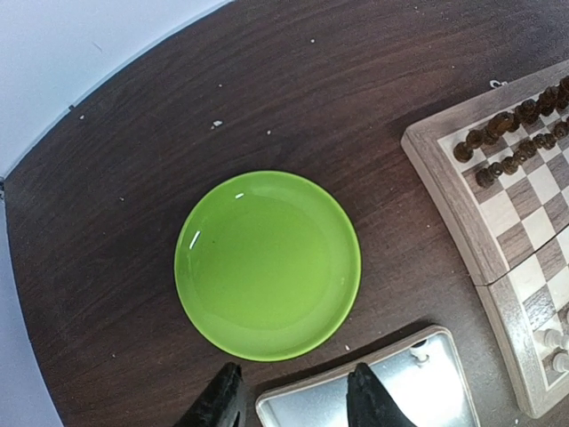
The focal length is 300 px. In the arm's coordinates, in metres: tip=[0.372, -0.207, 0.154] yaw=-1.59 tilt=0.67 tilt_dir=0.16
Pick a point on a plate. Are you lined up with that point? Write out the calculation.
Plate: pixel (267, 267)
Spot straight below the gripper: (318, 331)
Gap right in the image ≈ -0.042 m
Gap up in the image ≈ 0.050 m
Image right, in the arm's axes = (cos(yaw), sin(yaw)) = (cos(-1.59), sin(-1.59)) = (-0.019, -1.000)
Image up, in the arm's axes = (-sin(yaw), cos(yaw)) = (1.000, -0.019)
Move = gap right × image right + gap up × image up = -0.042 × (-0.019, -1.000) + 0.050 × (1.000, -0.019) = (0.051, 0.041) m
Target = tip + move = (0.372, -0.207) + (0.051, 0.041) = (0.423, -0.166) m
Distance to move = √(0.051² + 0.041²) = 0.065 m
Lined up (within 0.02 m)? 0.065 ≥ 0.02, so no
